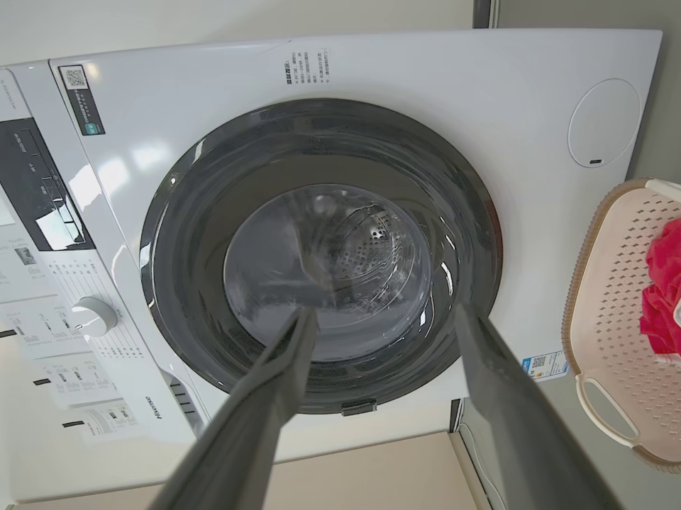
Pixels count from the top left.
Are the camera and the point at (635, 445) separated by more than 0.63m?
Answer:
Nope
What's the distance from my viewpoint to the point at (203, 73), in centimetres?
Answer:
I'd say 41.4cm.
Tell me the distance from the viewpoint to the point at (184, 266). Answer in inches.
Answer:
About 19.4in from the camera.
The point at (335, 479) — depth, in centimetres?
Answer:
Approximately 152.1cm.
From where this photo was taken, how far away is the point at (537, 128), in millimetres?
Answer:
The point at (537, 128) sits about 457mm away.
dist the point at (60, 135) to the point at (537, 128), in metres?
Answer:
Approximately 0.596m.
